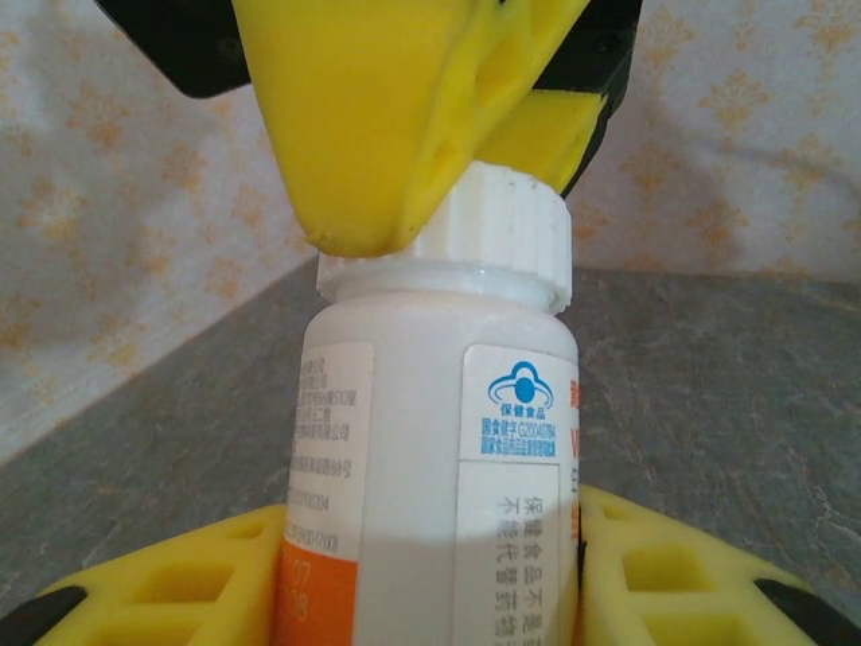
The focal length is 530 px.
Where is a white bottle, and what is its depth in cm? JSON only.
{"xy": [432, 528], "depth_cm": 6.0}
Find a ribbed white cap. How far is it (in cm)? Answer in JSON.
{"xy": [501, 218], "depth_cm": 7.2}
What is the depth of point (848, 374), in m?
0.375
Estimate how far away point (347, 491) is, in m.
0.064
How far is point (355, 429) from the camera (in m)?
0.065
